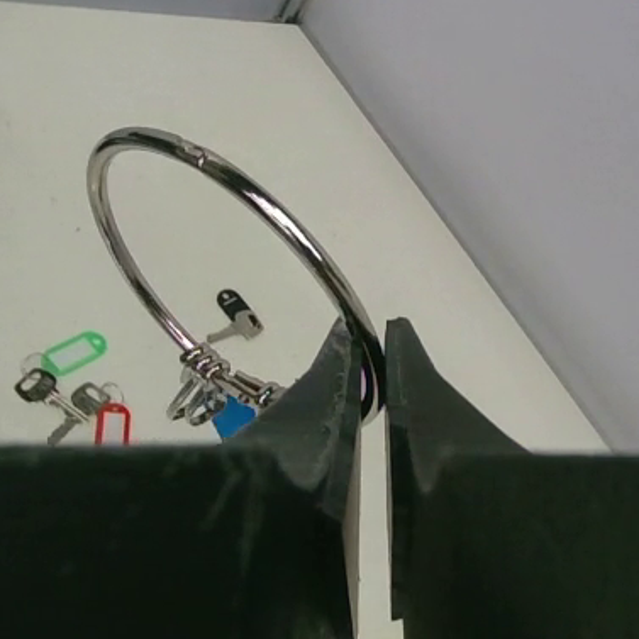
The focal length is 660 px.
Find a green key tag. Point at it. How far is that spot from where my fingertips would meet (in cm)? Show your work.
Where the fingertips would meet: pixel (375, 330), depth ~ 14.9 cm
Green key tag: pixel (80, 350), depth ~ 47.9 cm
Ahead = object depth - fingertip depth = 47.9 - 14.9 = 33.0 cm
Right of the fingertips ~ -21.9 cm
Down from the fingertips ~ 5.4 cm
Total distance = sqrt(ahead**2 + right**2 + down**2) = sqrt(33.0**2 + (-21.9)**2 + 5.4**2) = 40.0 cm
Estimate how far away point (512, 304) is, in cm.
79.9
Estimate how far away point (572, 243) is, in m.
0.74
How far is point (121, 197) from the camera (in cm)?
58.5
